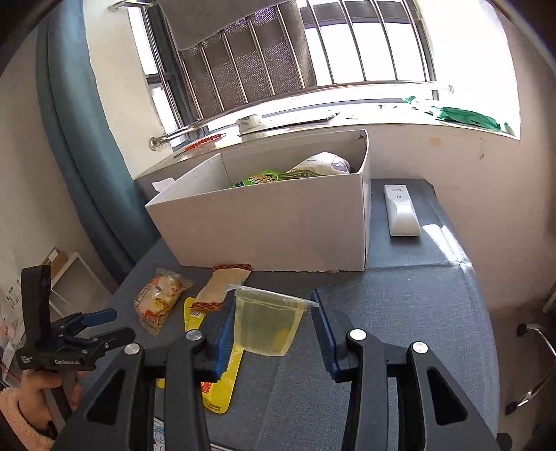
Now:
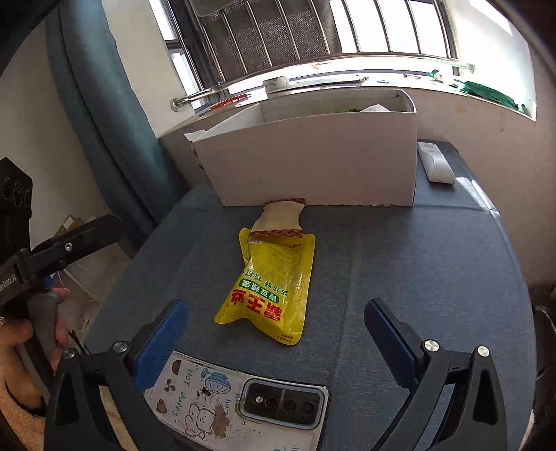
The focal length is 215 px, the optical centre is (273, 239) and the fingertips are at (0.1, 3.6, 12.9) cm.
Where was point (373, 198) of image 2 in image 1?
[320, 264]
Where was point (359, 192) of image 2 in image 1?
[306, 257]
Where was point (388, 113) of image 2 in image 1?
[333, 177]
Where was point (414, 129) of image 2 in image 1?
[360, 190]
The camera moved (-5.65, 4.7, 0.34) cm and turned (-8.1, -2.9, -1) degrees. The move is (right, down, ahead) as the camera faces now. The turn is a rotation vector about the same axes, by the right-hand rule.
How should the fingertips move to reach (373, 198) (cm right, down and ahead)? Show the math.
Match in image 1: (320, 264)
Lens distortion: too large to triangulate
Depth: about 23.9 cm
Right of the camera: about 12.1 cm
Down from the camera: about -5.0 cm
Offset = (right, down, depth) - fingertips = (12.1, -5.0, 23.9) - (0.1, 3.6, 12.9) = (12.0, -8.6, 11.0) cm
Would the fingertips close on that exact spot? no
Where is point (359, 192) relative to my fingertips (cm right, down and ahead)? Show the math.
Match in image 1: (306, 257)
Lens distortion: too large to triangulate
Depth: about 24.0 cm
Right of the camera: about 10.4 cm
Down from the camera: about -5.7 cm
Offset = (right, down, depth) - fingertips = (10.4, -5.7, 24.0) - (0.1, 3.6, 12.9) = (10.3, -9.3, 11.1) cm
Would the fingertips close on that exact spot? no
